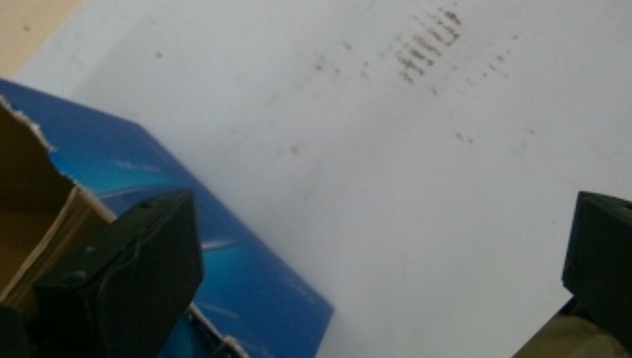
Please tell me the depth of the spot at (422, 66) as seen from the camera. The camera is 34.9 cm from the spot at (422, 66).
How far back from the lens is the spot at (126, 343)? I'd say 6.9 cm.
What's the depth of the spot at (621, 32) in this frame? It's roughly 32.7 cm from the lens.
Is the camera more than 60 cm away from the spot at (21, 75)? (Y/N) N.
